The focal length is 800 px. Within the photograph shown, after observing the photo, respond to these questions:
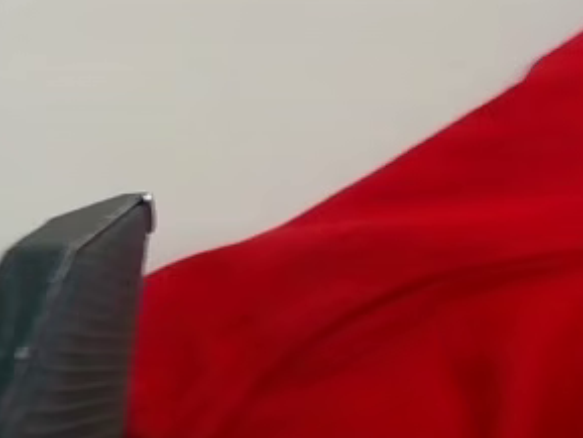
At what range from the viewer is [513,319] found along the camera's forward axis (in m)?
0.18

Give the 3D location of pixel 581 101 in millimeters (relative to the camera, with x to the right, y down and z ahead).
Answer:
(89, -36, 240)

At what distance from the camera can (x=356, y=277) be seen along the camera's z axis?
187 mm

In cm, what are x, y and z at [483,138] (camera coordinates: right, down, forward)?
(5.6, -2.4, 23.2)

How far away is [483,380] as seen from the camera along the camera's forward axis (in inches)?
6.76

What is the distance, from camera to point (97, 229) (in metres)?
0.08

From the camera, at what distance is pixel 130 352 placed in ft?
0.29

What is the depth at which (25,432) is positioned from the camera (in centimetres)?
6.2

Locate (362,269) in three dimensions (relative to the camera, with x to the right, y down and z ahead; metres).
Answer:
(0.017, 0.012, 0.189)

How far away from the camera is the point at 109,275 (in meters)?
0.08

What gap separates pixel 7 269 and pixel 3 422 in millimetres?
18

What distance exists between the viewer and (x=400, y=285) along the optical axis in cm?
18.6

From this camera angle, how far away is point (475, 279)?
0.19m
